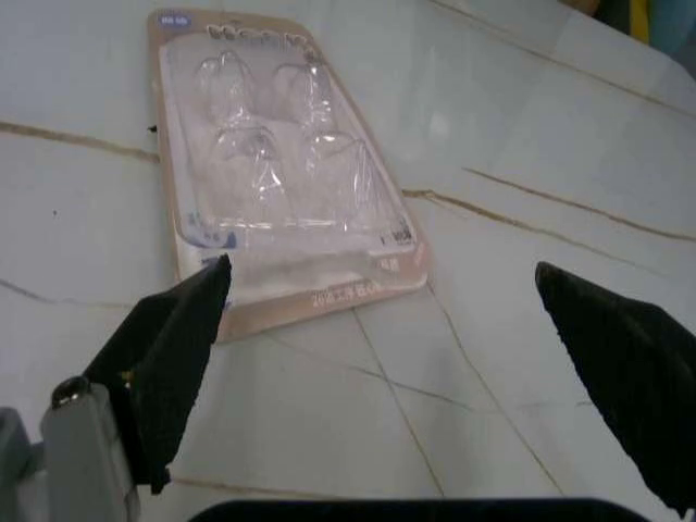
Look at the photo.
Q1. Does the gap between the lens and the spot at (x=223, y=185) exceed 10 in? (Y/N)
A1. N.

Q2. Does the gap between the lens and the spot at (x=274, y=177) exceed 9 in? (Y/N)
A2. N.

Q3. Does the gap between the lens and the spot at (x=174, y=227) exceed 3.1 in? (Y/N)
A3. Y.

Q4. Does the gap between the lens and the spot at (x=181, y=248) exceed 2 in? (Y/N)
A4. Y.

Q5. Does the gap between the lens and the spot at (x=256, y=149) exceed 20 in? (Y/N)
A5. N.

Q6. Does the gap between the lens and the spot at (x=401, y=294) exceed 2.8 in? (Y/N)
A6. Y.

